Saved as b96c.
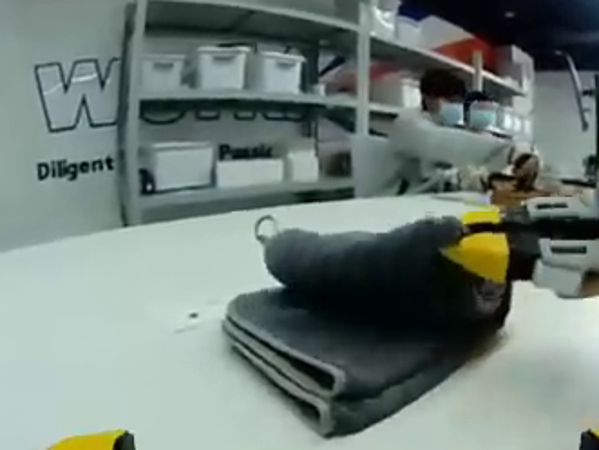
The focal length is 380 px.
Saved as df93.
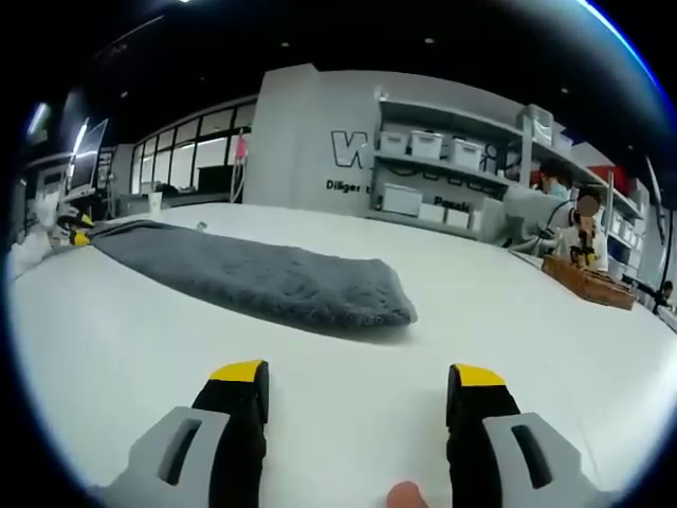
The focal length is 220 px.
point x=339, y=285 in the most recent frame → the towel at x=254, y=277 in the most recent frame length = 8.8 centimeters
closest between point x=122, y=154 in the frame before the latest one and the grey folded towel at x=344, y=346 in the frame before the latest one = The grey folded towel at x=344, y=346 in the frame before the latest one
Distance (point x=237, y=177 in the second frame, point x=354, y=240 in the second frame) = 277.0 centimeters
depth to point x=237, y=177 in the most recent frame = 254.7 centimeters
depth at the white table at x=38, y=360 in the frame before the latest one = 26.6 centimeters
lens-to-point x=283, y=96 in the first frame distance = 221.3 centimeters
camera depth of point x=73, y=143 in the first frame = 213.9 centimeters
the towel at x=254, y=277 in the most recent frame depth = 21.6 centimeters
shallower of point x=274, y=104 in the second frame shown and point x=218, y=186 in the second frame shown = Point x=274, y=104 in the second frame shown
